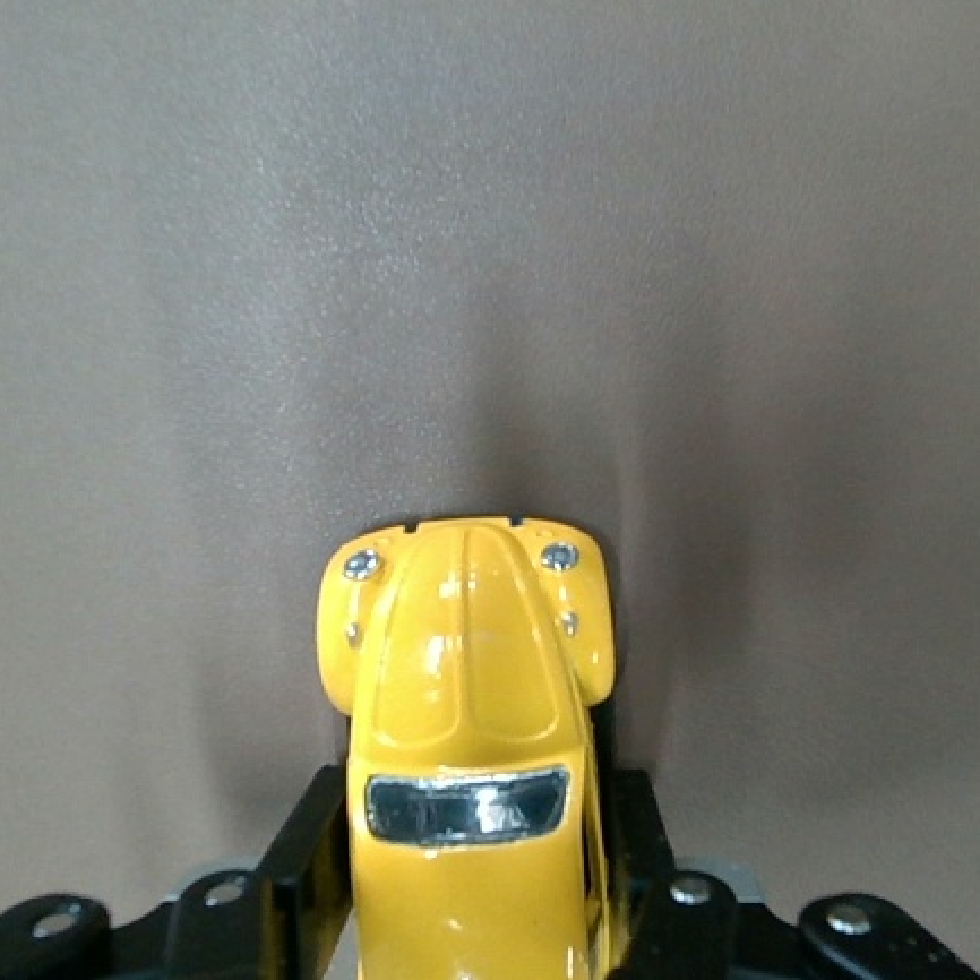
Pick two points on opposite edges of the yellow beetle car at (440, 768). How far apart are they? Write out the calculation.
Real size ~ 3.5 cm
Edges: (346, 772), (593, 764)
Size in the image = sqrt((593 - 346)**2 + (772 - 764)**2) = 247 px
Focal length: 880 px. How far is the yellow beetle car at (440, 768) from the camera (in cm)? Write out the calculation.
Distance = focal length * real size / size in the image = 880 * 3.5 / 247 = 12.5 cm
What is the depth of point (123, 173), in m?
0.14
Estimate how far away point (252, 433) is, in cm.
14.7
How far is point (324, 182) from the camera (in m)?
0.14
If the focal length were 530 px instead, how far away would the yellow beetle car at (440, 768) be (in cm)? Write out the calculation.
Distance = focal length * real size / size in the image = 530 * 3.5 / 247 = 7.5 cm
